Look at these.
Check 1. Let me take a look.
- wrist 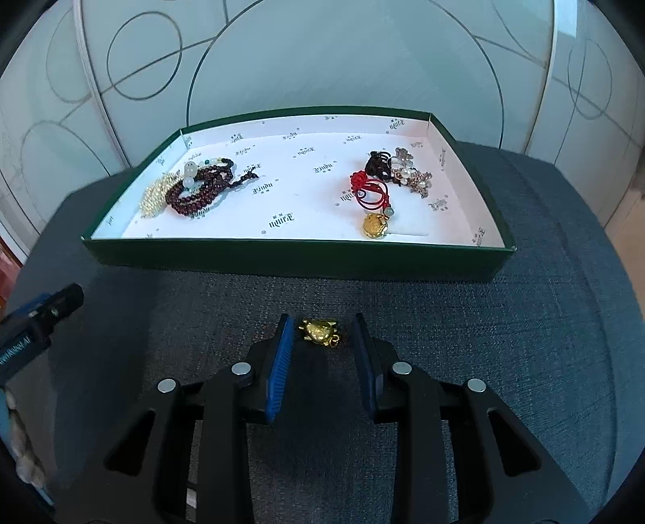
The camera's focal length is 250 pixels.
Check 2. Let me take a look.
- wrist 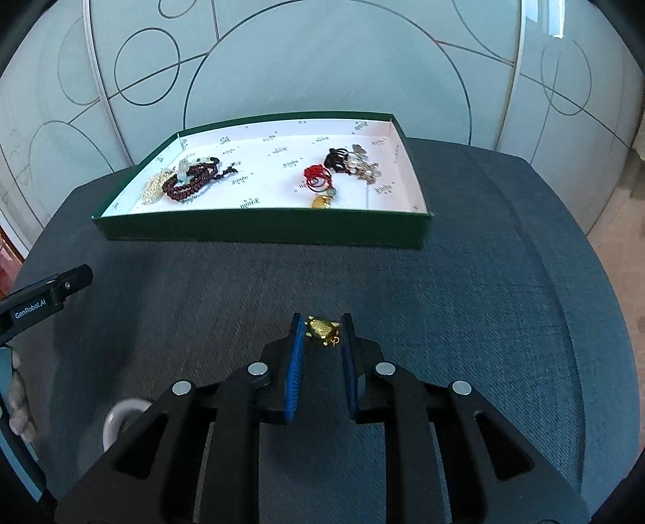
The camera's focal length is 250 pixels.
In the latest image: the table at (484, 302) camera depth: 145 millimetres
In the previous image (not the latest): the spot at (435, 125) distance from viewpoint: 227 millimetres
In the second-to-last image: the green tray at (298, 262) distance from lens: 136 millimetres
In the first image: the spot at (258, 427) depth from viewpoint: 97 millimetres
